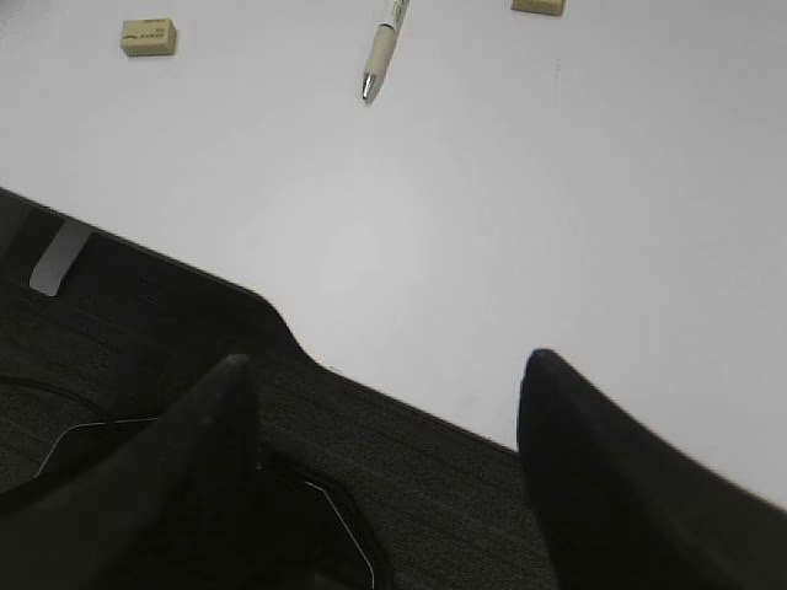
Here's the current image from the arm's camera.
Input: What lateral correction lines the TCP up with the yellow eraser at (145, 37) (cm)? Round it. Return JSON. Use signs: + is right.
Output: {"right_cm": -15}
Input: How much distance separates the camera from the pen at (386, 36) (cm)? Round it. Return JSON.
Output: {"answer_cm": 39}
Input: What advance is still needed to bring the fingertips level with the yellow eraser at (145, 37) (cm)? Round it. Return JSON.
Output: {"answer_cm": 33}
